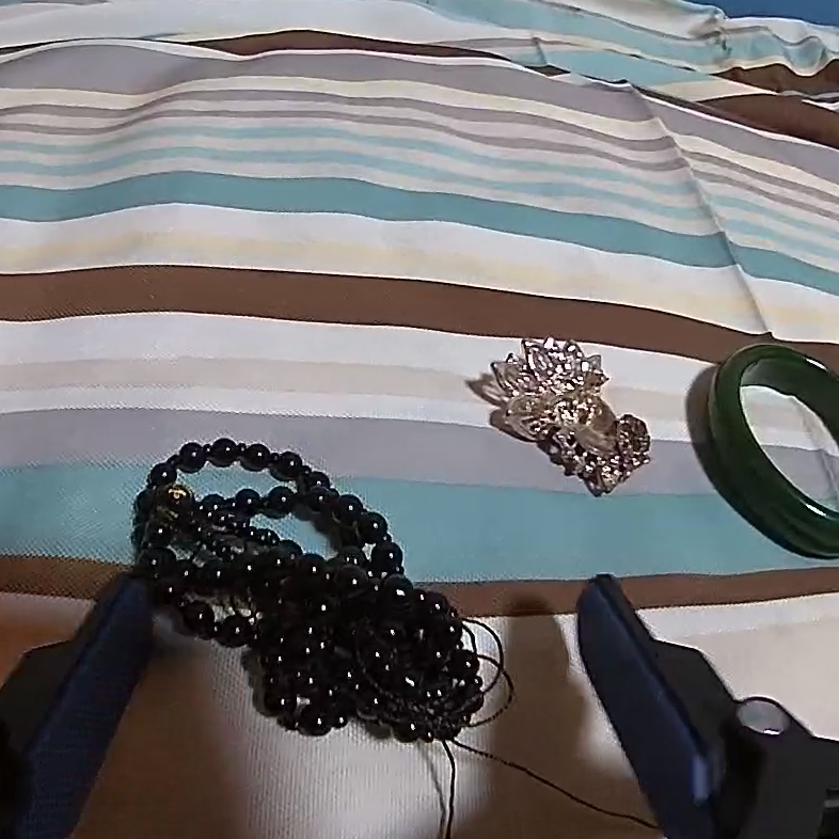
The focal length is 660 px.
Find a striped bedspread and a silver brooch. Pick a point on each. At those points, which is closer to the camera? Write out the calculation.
Striped bedspread: pixel (207, 175), depth ≈ 21.1 cm
Silver brooch: pixel (545, 392), depth ≈ 16.5 cm
Compare the depths: 16.5 < 21.1
Answer: silver brooch
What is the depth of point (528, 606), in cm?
12.9
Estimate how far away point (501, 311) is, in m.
0.18
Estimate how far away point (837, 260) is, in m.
0.24
